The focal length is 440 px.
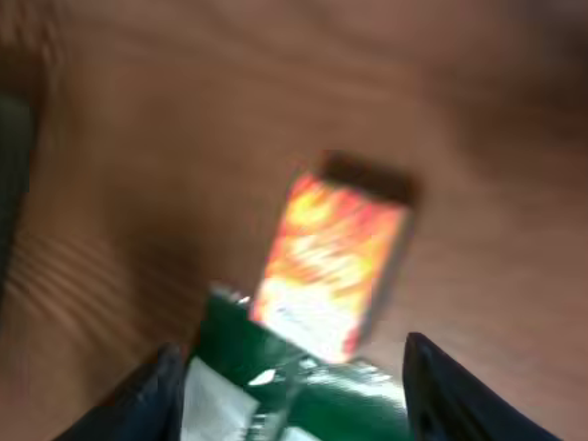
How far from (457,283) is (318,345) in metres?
0.070

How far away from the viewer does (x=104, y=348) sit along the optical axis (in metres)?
0.301

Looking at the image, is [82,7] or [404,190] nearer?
[404,190]

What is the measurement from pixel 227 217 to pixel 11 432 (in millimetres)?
277

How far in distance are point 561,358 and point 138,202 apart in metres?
0.252

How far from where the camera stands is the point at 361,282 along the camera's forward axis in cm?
19.5

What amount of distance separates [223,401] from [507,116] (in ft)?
0.676

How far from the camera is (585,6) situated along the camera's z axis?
0.585 feet

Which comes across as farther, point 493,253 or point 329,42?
point 329,42

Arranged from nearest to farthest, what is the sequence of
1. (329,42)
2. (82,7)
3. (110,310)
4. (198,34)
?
(329,42)
(198,34)
(110,310)
(82,7)

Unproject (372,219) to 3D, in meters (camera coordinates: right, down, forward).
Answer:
(0.034, 0.000, 0.193)

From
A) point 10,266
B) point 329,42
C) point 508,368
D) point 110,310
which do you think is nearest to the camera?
point 508,368

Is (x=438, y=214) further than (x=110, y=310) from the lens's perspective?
No

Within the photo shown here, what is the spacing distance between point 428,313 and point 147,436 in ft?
0.513

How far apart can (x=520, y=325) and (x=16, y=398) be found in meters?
0.375

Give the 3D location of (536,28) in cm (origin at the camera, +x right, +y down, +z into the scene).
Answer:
(10.4, -8.2, 18.6)

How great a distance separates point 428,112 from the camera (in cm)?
20.6

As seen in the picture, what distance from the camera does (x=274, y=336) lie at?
23.6 cm

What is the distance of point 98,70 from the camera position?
315 millimetres

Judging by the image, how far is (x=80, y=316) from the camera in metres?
0.315

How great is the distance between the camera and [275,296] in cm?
21.6

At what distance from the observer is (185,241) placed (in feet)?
0.891

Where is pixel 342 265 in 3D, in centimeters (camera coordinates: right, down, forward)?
(2.2, 2.0, 19.9)
